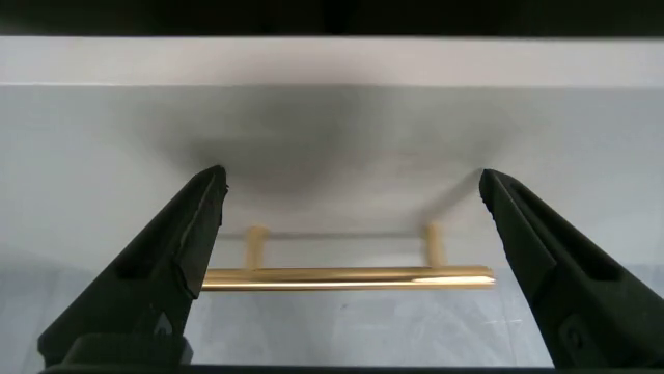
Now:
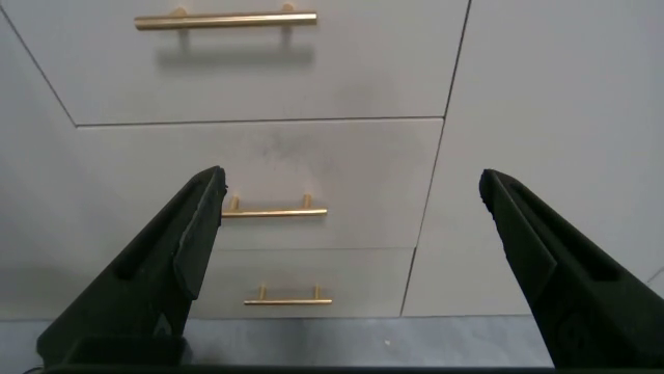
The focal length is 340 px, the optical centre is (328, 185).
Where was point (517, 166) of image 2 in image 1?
out of view
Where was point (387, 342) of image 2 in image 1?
[445, 313]
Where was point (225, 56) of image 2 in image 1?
out of view
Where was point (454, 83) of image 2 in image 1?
out of view
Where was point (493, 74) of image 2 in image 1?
out of view
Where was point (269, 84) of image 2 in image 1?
out of view
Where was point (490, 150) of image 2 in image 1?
out of view
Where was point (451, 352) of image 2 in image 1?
[523, 325]
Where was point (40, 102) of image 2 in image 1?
out of view
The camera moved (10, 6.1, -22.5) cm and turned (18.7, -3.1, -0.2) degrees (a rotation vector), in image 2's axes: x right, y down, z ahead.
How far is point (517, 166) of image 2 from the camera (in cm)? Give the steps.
Match in image 1: out of view, so can't triangulate
Depth by eye ~ 38.8 cm
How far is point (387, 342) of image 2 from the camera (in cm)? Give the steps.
Match in image 1: (445, 313)
Lens distortion: small
Corrected for the turn = (445, 313) rotated by (-18.7, 3.1, 0.2) degrees = (493, 470)
Disparity in y = 470 - 342 = 128 px
Pixels from centre = 470 - 185 = 285 px
Depth = (focal length * move down - pixels from centre * move ahead) / disparity = (340 * 6.1 - 285 * (-22.5)) / 128 = (2074 - (-6412.5)) / 128 = 8486.5 / 128 = 66.3 cm
